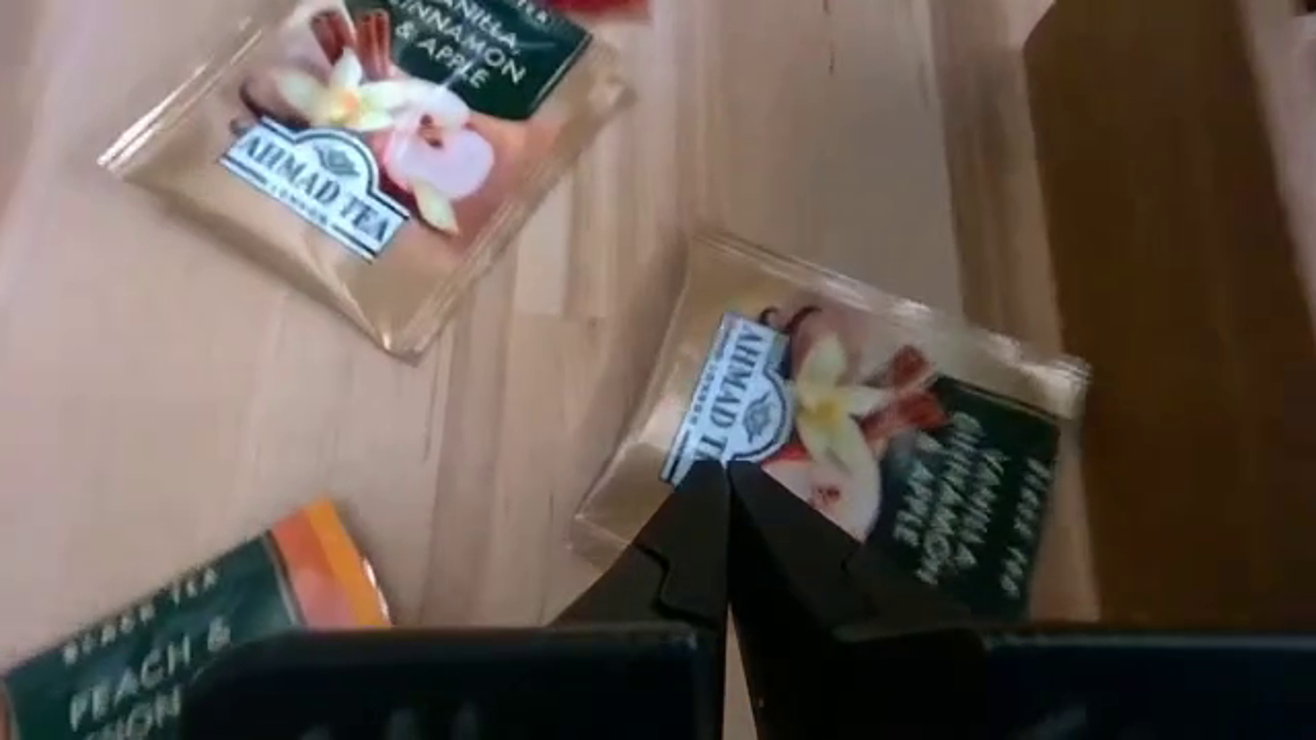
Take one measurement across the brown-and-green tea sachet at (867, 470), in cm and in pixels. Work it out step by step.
Physical size: about 7.5 cm
Edge pixels: (647, 392), (1042, 532)
Size in pixels = sqrt((1042 - 647)^2 + (532 - 392)^2) = 419 px
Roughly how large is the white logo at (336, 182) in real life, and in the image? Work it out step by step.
Physical size: about 3.2 cm
Edge pixels: (251, 127), (399, 224)
Size in pixels = sqrt((399 - 251)^2 + (224 - 127)^2) = 177 px
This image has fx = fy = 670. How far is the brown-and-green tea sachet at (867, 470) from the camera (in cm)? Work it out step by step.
Depth = focal length * physical size / size in pixels = 670 * 7.5 / 419 = 12.0 cm
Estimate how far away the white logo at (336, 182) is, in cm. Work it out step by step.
Depth = focal length * physical size / size in pixels = 670 * 3.2 / 177 = 12.1 cm
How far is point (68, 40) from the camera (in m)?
0.133
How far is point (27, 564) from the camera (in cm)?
10.5
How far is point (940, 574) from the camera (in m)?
0.114
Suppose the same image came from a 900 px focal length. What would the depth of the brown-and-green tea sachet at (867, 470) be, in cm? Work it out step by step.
Depth = focal length * physical size / size in pixels = 900 * 7.5 / 419 = 16.1 cm
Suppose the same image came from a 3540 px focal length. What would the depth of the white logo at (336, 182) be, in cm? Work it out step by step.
Depth = focal length * physical size / size in pixels = 3540 * 3.2 / 177 = 64.0 cm
